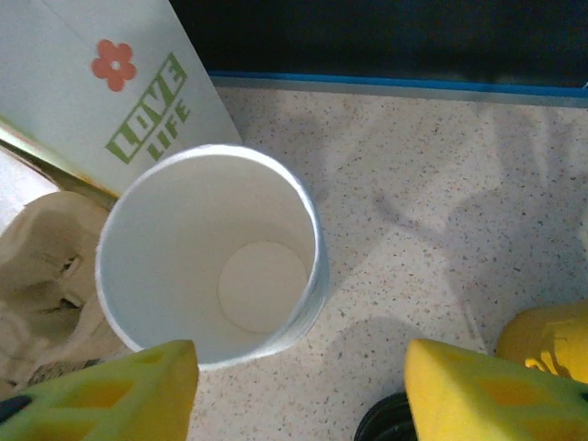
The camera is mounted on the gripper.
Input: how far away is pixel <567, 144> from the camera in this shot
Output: 12.5 inches
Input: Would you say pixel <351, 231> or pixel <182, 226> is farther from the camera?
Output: pixel <351, 231>
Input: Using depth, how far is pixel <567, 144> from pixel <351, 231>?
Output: 8.2 inches
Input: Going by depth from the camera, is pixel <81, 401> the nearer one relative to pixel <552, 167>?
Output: yes
